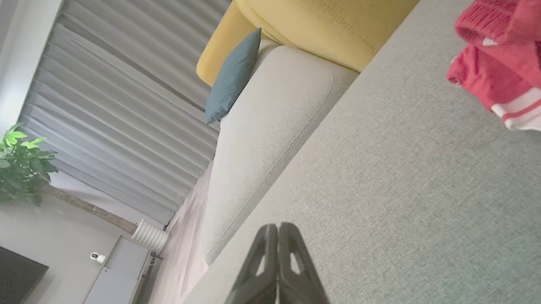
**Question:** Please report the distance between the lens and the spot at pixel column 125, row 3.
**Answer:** 353.9 cm

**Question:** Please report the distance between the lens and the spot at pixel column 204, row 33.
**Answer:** 368.2 cm

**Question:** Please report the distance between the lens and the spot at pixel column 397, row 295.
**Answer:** 18.4 cm

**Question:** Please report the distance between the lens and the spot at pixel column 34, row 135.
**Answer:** 383.8 cm

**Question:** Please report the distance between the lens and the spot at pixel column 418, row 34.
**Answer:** 36.1 cm

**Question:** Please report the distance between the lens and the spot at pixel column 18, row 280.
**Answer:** 244.6 cm

